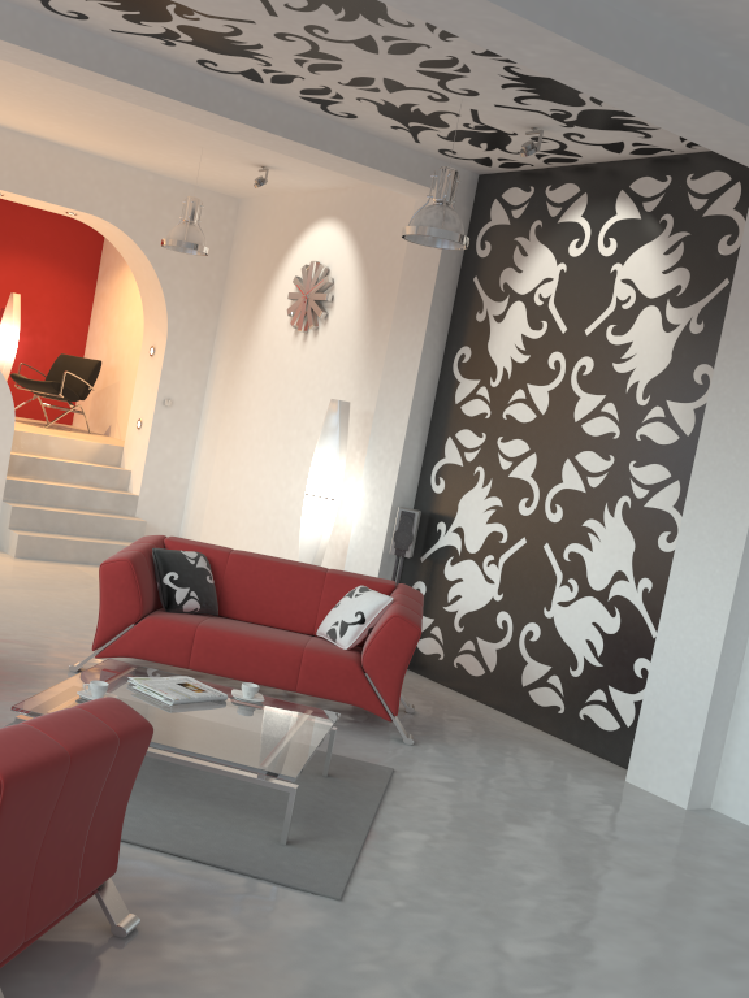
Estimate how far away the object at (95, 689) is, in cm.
485.1
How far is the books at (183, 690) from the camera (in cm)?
518.2
